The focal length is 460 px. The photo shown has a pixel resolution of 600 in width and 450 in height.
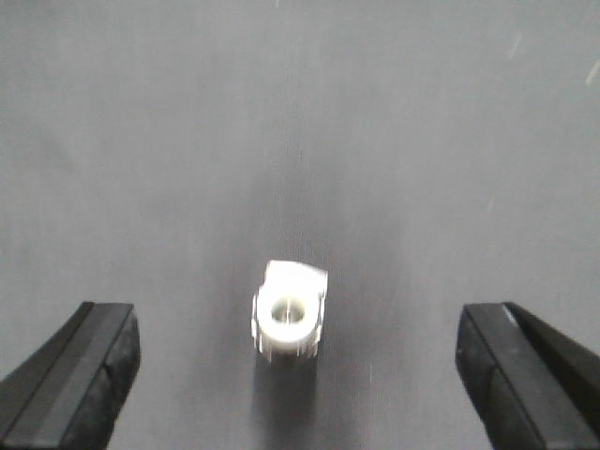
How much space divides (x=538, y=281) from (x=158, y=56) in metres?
0.455

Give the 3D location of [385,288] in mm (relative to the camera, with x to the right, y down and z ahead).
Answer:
(77, 70, 415)

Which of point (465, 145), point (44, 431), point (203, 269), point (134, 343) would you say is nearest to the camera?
point (44, 431)

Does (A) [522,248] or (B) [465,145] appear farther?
(B) [465,145]

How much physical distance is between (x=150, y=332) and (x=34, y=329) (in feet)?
0.305

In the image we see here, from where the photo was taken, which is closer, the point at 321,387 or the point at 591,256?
the point at 321,387

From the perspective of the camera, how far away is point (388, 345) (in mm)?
392

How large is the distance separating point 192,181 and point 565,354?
404 mm

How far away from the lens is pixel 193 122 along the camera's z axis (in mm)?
487

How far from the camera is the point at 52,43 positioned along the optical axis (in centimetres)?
52.5

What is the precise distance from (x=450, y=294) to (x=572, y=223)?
0.150m

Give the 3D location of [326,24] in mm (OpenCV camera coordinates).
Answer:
(33, -224, 566)

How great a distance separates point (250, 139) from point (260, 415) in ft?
0.861

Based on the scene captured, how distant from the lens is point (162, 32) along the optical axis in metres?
0.544

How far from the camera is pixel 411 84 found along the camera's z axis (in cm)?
52.7

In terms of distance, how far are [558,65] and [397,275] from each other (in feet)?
1.124

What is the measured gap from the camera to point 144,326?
0.389 meters

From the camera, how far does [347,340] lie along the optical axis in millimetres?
391

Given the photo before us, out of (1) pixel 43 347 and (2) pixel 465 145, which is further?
(2) pixel 465 145

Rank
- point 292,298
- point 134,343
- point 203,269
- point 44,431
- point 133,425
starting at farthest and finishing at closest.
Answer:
point 203,269, point 133,425, point 292,298, point 134,343, point 44,431

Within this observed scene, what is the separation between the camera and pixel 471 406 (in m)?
0.374

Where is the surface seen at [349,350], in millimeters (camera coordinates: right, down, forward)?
(41, 117, 388)

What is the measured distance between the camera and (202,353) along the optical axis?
1.250 ft
